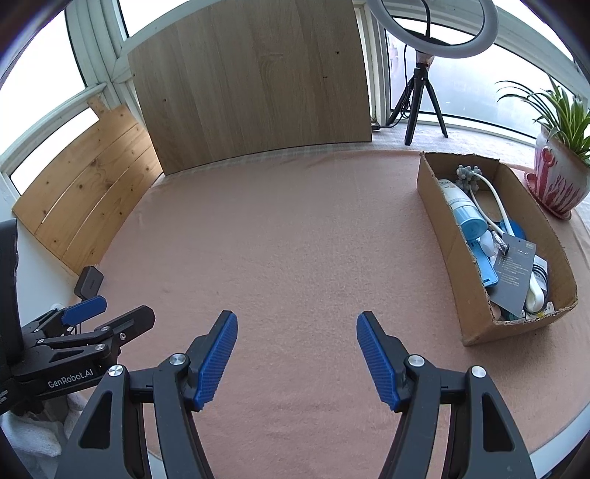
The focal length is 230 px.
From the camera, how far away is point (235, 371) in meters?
0.20

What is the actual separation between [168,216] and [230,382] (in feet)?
1.12

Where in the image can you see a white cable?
(496,199)

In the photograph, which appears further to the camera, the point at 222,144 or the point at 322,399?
the point at 222,144

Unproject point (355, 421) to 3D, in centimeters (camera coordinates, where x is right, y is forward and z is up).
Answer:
(5.1, 15.4, -14.4)

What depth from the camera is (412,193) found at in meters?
0.30

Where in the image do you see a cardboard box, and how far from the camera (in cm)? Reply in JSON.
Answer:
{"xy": [439, 206], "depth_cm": 22.5}

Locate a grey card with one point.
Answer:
(514, 273)

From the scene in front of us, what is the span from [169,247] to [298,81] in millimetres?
395

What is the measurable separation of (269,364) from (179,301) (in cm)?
15.1

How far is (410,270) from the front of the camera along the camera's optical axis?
233 millimetres

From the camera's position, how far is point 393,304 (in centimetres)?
21.5

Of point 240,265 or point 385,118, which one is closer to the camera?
point 240,265

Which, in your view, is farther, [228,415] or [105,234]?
[105,234]

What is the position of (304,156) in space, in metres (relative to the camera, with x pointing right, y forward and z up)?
(0.017, 0.423, 0.197)

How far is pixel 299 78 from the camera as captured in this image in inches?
13.76

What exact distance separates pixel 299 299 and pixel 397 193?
0.708 feet

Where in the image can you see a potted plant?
(561,173)

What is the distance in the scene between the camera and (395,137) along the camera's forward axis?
0.43m

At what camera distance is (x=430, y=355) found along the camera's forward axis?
0.569 feet

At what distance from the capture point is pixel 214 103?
39.7 cm
